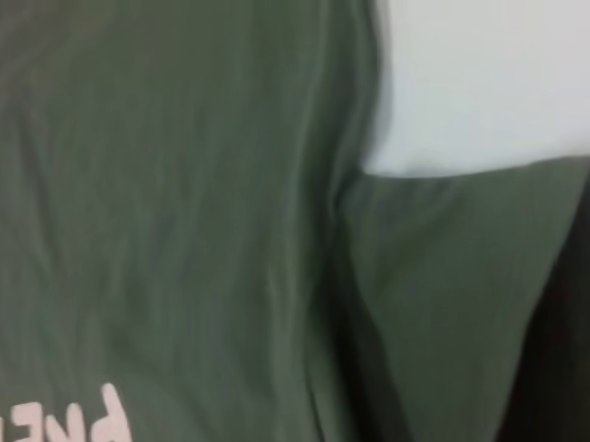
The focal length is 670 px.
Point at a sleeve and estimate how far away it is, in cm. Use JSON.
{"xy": [444, 261], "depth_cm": 23.4}
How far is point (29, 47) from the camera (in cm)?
45.9
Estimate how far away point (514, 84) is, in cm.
22.9
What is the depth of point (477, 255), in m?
0.227
